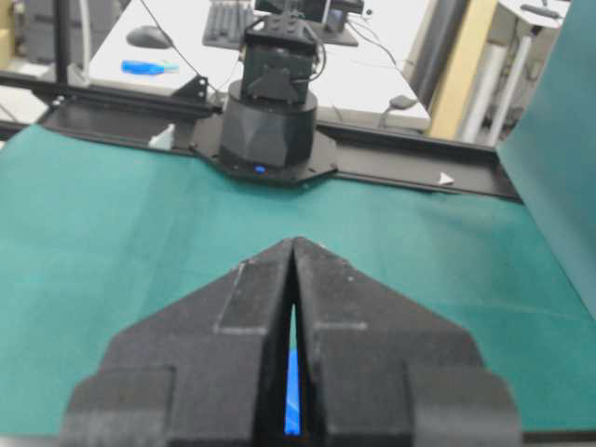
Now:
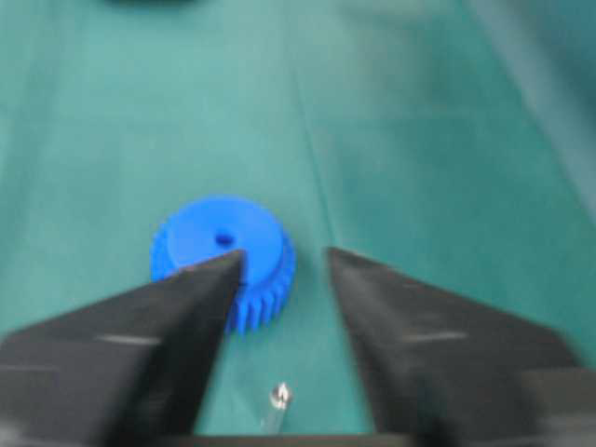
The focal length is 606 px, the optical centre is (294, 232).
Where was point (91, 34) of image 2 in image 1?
[219, 210]
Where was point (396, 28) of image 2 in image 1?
[469, 233]
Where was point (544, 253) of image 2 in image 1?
out of view
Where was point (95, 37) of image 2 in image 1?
[222, 212]
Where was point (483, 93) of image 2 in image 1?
[547, 294]
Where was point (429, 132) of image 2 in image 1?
[498, 319]
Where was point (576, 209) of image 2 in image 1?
out of view
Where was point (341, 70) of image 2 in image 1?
[421, 260]
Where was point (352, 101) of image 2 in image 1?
[430, 286]
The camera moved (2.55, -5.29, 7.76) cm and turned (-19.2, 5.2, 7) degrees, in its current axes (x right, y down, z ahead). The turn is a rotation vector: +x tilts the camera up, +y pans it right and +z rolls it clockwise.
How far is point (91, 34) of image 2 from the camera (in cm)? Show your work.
Same point in image 1: (219, 210)
Lens distortion: small
Without the rotation = (219, 210) rotated by (19.2, -5.2, -7) degrees = (139, 8)
Shift in x = 139 − 91 = 48 px
Pixels from centre = 139 − 294 = -155 px
Depth = (focal length × move right − pixels from centre × move ahead) / shift = (606 × 2.55 − (-155) × 7.76) / 48 = (1545.3 − (-1202.8)) / 48 = 2748.1 / 48 = 57.3 cm
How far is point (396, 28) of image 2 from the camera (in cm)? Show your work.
Same point in image 1: (469, 233)
Lens distortion: small
Without the rotation = (469, 233) rotated by (19.2, -5.2, -7) degrees = (405, 5)
Shift in y = 5 − 28 = -23 px
Pixels from centre = 5 − 232 = -227 px
Depth = (focal length × move down − pixels from centre × move ahead) / shift = (606 × (-5.29) − (-227) × 7.76) / (-23) = (-3205.74 − (-1761.52)) / (-23) = -1444.22 / (-23) = 62.8 cm
